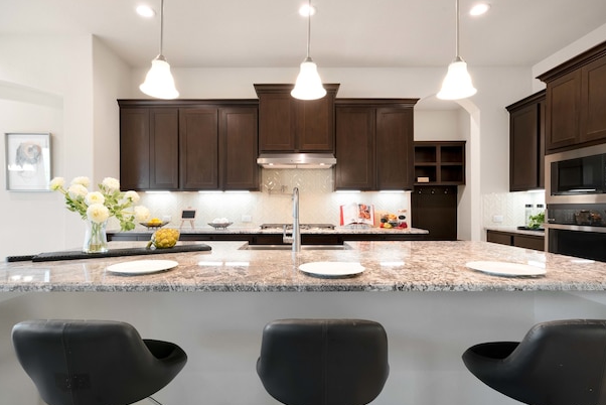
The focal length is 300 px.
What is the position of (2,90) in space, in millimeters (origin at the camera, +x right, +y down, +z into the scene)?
(-3366, -1255, 3276)

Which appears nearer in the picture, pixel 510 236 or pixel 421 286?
pixel 421 286

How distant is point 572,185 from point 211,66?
13.4ft

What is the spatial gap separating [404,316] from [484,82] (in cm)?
376

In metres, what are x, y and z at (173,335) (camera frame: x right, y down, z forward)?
(-0.65, 0.67, 1.46)

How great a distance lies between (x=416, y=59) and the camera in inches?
146

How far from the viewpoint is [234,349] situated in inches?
58.3

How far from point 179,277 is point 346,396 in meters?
0.70

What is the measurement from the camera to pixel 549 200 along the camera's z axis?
9.44ft

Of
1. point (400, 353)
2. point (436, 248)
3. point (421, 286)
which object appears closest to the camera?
point (421, 286)

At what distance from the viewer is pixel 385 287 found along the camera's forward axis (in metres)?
1.03

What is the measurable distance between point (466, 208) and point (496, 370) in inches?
187

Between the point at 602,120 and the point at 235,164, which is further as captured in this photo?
the point at 235,164

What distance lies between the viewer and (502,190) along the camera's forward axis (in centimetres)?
395

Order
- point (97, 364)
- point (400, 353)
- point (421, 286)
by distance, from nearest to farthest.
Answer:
point (97, 364) → point (421, 286) → point (400, 353)

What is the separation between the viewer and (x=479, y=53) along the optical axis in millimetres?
3614

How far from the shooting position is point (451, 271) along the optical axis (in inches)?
47.9

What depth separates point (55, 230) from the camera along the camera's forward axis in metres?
3.33

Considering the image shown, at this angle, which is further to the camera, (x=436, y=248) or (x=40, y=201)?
(x=40, y=201)

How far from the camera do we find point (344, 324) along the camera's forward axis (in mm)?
808

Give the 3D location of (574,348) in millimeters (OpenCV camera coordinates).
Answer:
(744, 400, 827)

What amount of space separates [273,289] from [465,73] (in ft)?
5.37

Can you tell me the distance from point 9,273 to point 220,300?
0.85 meters
